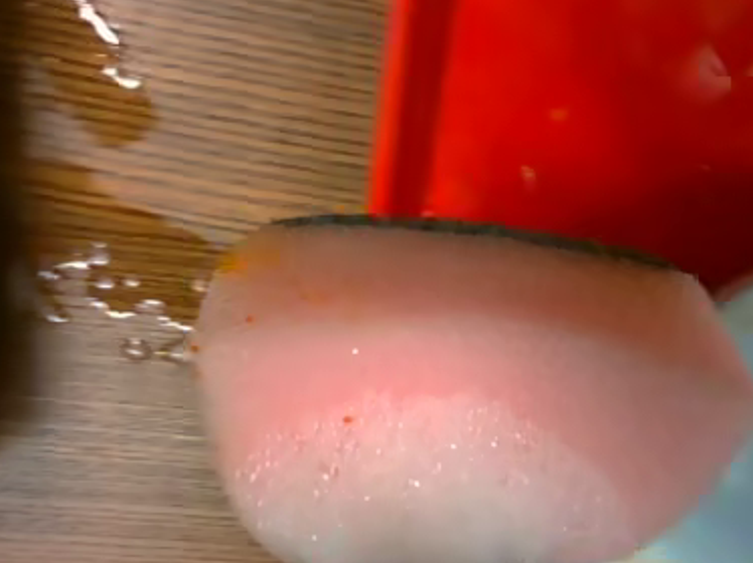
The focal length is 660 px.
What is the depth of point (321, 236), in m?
0.074
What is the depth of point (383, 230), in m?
0.074
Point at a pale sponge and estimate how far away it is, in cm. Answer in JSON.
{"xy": [484, 403], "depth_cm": 6.9}
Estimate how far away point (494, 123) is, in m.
0.151
